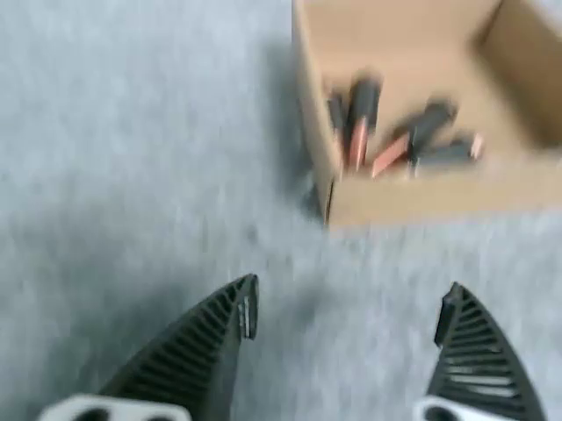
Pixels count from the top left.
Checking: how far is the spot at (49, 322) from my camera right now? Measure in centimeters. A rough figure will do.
Approx. 18 cm
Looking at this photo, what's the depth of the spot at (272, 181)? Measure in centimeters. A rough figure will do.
Approx. 22 cm
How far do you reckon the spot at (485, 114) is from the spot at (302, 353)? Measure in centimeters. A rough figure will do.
Approx. 19 cm
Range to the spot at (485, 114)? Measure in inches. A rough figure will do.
Approx. 10 in
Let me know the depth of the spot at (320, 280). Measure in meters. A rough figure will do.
Approx. 0.19 m
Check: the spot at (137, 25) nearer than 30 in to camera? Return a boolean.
True
